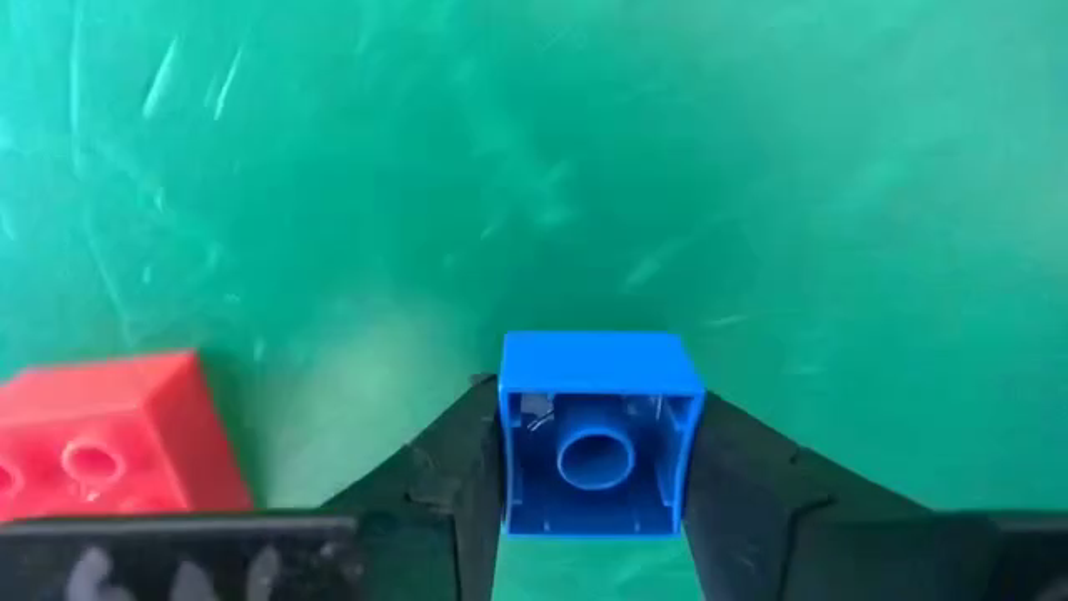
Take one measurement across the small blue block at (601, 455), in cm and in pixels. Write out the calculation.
Actual size ≈ 3.6 cm
Edge pixels: (601, 333), (601, 536)
Size in pixels = 536 - 333 = 203 px
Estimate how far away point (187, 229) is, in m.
0.10
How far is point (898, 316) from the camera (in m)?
0.12
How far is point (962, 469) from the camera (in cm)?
14.1
